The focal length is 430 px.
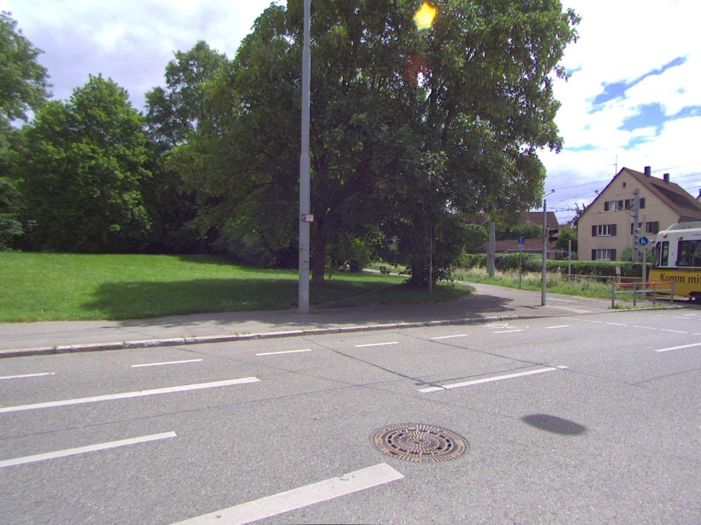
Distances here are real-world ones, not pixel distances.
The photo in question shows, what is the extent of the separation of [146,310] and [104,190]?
25840 millimetres

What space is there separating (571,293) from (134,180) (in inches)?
1251

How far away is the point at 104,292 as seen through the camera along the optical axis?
44.9 feet

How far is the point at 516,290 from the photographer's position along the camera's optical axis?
21.8 meters

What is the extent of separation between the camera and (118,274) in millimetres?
19253

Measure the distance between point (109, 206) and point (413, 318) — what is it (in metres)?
29.8

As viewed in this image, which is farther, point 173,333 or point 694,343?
point 694,343

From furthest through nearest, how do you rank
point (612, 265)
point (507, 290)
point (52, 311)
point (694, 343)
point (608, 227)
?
1. point (608, 227)
2. point (612, 265)
3. point (507, 290)
4. point (52, 311)
5. point (694, 343)

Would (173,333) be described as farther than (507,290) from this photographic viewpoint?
No

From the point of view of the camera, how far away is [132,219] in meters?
34.8

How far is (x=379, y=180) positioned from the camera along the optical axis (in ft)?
39.6

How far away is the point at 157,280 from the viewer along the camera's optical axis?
17.5m

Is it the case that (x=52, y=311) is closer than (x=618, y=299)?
Yes

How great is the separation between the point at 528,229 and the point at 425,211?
65.9m

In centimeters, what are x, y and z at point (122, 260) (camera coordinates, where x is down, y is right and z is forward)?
(-11, -1478, 2739)

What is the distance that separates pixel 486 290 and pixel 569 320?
8.77 m

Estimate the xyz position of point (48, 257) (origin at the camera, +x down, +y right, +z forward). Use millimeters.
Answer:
(-333, -18571, 25847)

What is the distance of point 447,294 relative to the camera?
1734 cm

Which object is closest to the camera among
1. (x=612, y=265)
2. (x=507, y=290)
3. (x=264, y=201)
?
(x=264, y=201)

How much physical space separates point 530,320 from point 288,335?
23.3 ft

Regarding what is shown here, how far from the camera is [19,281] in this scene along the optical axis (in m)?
15.2

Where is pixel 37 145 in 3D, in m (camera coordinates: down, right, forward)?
(-8.59, -23.86, 32.11)

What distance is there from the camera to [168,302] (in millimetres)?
12256
